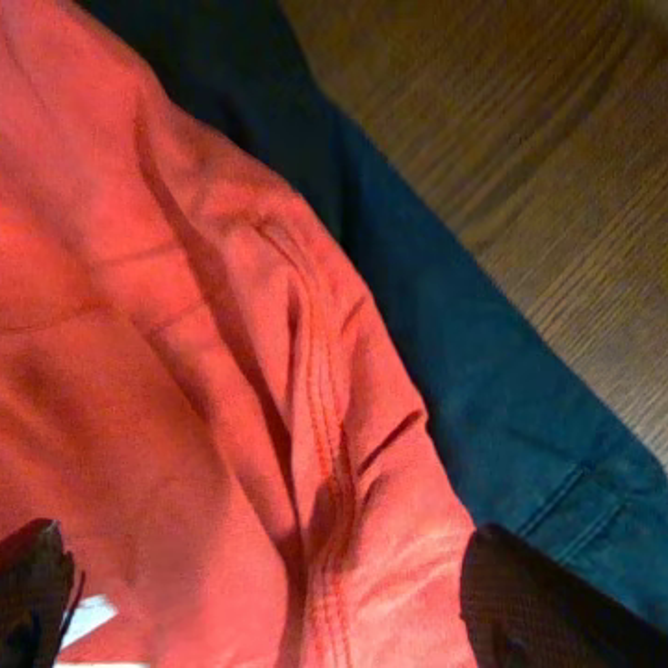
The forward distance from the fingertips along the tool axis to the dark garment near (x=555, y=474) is 6.9 cm.
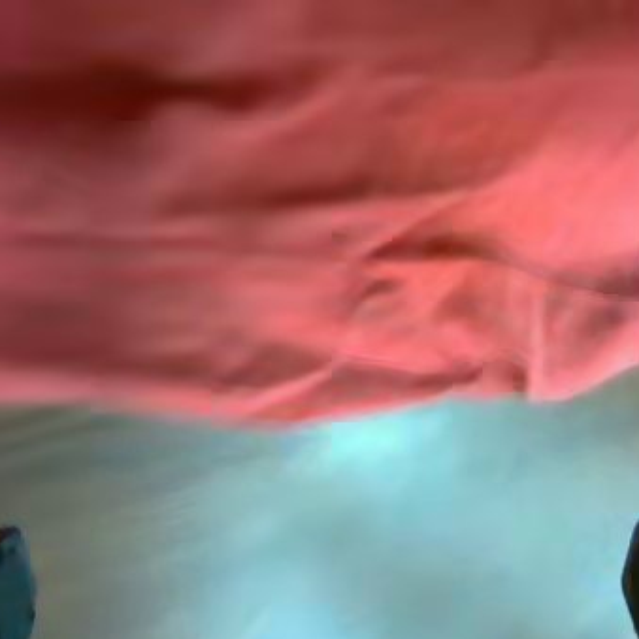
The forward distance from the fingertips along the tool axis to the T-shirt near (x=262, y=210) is 7.4 cm.
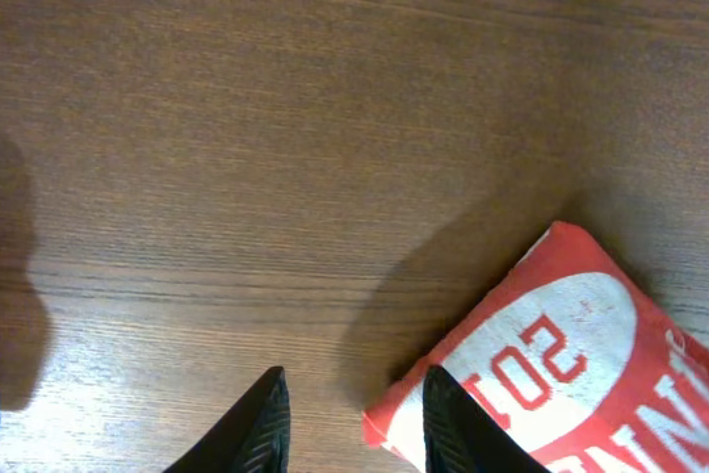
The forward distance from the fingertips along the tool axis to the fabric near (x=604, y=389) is 5.9 cm.
